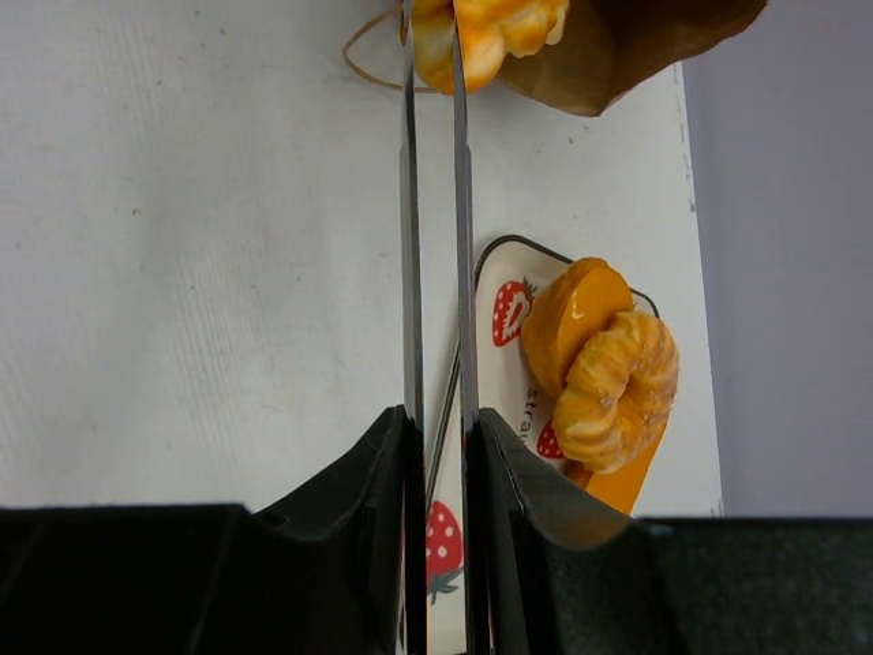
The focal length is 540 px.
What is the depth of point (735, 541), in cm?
3.4
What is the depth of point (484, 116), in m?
0.44
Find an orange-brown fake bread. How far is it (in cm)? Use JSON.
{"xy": [577, 306], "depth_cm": 41.2}
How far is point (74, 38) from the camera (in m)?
0.28
